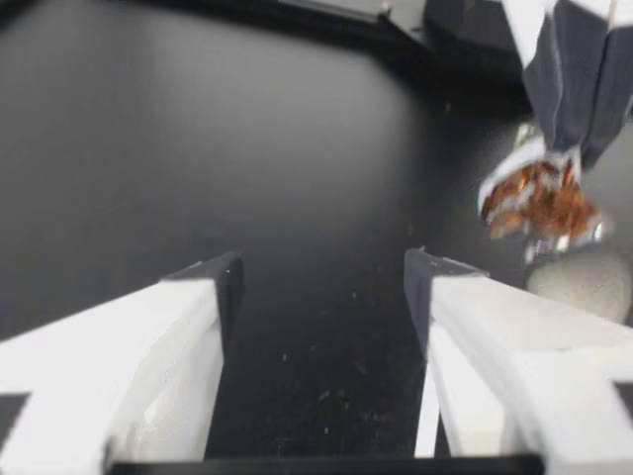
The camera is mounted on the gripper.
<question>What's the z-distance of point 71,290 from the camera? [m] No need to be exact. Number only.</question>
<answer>0.35</answer>
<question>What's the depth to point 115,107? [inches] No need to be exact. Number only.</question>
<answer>18</answer>
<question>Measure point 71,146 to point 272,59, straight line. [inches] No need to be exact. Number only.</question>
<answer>7</answer>
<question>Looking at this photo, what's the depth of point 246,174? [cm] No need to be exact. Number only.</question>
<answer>43</answer>
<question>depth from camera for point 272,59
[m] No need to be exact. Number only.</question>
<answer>0.54</answer>
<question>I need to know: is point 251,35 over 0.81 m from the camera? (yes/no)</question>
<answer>No.</answer>
